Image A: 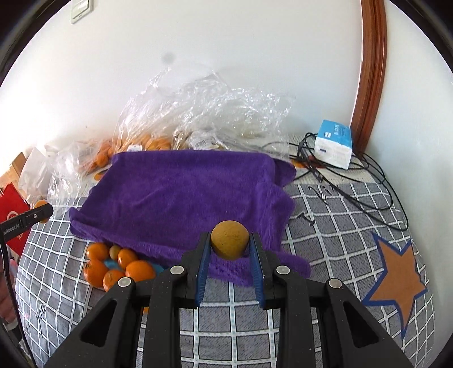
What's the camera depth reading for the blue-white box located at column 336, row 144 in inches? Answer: 12.3 inches.
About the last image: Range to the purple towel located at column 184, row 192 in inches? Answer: 11.6 inches.
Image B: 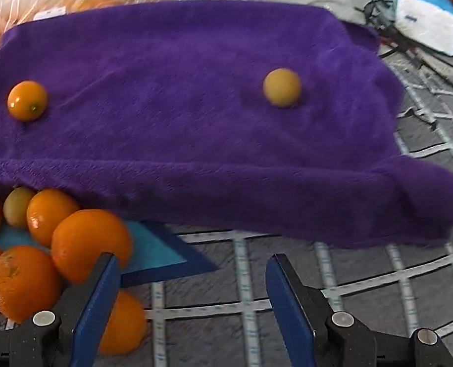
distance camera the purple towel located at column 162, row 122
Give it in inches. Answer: 7.8 inches.
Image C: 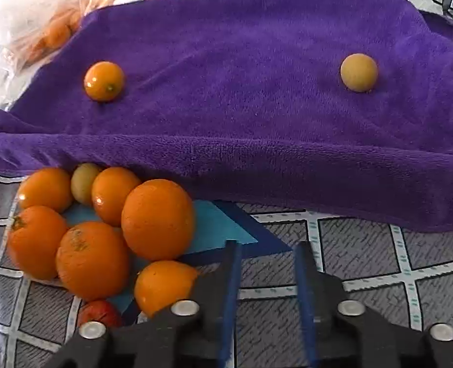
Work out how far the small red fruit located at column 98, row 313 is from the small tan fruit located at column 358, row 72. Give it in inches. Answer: 7.9 inches.
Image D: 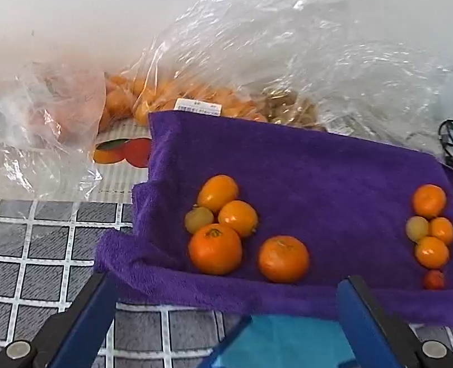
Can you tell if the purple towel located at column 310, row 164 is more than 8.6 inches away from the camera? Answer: Yes.
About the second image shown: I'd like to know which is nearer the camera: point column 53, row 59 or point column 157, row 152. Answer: Point column 157, row 152.
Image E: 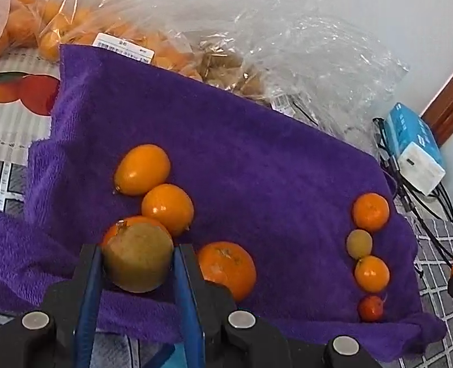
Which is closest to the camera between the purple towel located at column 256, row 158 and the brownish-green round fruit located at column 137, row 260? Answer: The brownish-green round fruit.
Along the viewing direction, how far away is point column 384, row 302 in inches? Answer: 11.9 inches.
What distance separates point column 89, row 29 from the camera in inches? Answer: 11.0 inches.
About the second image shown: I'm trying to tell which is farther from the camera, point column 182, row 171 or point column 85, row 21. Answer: Point column 85, row 21.
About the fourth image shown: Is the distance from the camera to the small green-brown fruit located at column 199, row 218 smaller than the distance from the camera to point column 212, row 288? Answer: No.
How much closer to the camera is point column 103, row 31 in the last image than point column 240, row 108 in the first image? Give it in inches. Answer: 2.2 inches.
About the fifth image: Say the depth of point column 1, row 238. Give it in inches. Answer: 5.3 inches.
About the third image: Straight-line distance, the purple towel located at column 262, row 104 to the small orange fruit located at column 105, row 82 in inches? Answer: 4.8 inches.
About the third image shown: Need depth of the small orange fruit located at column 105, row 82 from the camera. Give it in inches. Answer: 8.4 inches.
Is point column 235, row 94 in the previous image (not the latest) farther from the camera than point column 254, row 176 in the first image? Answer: Yes.
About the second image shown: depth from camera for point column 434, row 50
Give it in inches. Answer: 11.6 inches.
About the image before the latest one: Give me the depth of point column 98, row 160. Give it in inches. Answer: 14.4 inches.
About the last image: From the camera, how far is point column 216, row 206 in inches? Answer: 10.5 inches.
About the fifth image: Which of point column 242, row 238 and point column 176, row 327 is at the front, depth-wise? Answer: Point column 176, row 327.
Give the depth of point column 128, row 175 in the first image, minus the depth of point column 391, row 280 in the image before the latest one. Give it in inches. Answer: 1.8 inches.
